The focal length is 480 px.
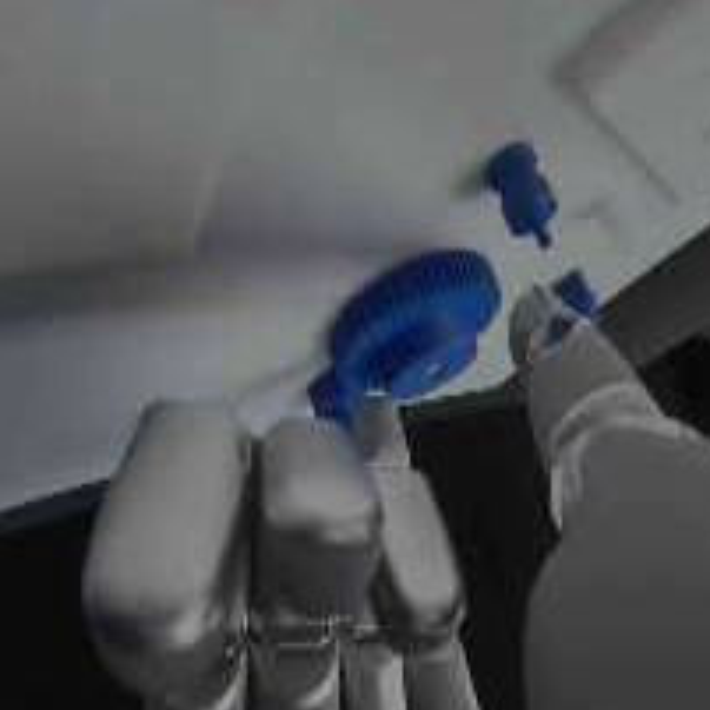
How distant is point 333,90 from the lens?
8.1 cm

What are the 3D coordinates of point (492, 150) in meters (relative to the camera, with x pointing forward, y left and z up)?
(0.110, -0.031, 0.041)

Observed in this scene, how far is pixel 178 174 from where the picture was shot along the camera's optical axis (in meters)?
0.083

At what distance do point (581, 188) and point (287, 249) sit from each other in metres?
0.090

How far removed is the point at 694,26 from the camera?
0.076 meters

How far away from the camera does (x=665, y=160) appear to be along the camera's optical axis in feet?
0.402

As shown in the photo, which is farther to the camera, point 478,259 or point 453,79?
point 478,259

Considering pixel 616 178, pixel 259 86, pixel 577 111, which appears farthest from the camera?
pixel 616 178

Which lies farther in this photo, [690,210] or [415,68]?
[690,210]

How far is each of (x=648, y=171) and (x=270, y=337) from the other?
5.01 inches

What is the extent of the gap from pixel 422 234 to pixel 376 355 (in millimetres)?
37

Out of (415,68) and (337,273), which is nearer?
(415,68)

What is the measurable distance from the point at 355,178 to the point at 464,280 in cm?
4.9

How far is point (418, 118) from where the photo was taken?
0.094 metres

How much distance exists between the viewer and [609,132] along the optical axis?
11.5cm

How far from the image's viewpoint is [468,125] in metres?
0.100

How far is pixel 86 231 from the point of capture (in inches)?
3.28

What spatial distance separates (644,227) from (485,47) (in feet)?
0.448

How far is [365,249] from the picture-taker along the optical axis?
129mm

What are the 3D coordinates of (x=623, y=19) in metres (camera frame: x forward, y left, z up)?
(0.080, -0.049, 0.058)

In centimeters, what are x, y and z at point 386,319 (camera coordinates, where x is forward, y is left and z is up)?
(13.9, -0.9, 0.8)

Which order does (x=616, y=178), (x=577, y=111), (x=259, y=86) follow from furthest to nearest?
1. (x=616, y=178)
2. (x=577, y=111)
3. (x=259, y=86)
